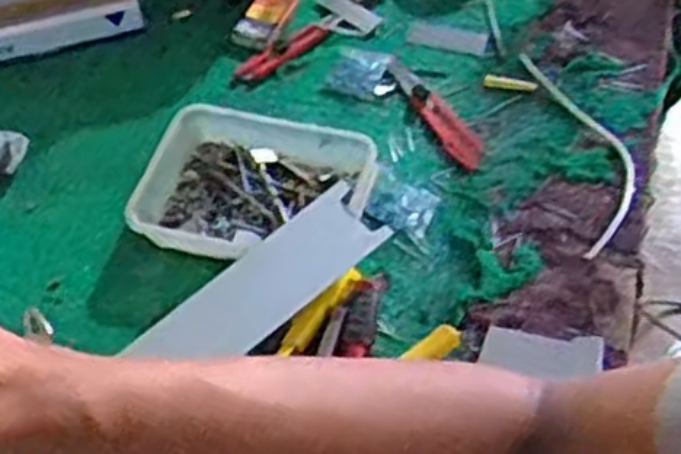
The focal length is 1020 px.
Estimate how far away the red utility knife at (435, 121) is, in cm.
116.8
